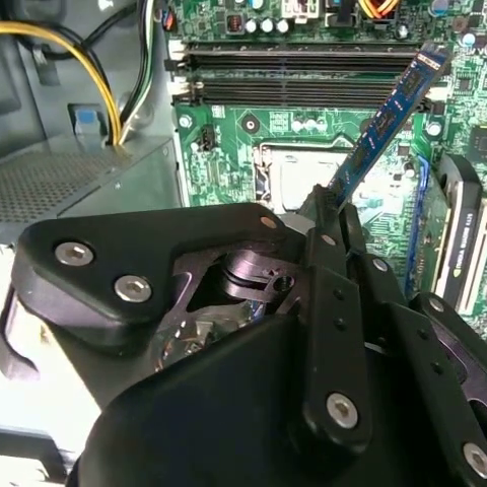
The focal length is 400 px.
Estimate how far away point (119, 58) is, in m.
0.26
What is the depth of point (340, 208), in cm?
15.8
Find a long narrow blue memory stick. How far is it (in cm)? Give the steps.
Pixel: (391, 114)
Edge pixels: (336, 192), (442, 45)
Apparent span = √((442 - 336)² + (192 - 45)²) = 181 px
Physical span ≈ 6.5 cm
Distance = focal length · physical span / apparent span = 400 · 6.5 / 181 = 14.4 cm
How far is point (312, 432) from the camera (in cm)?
6.1
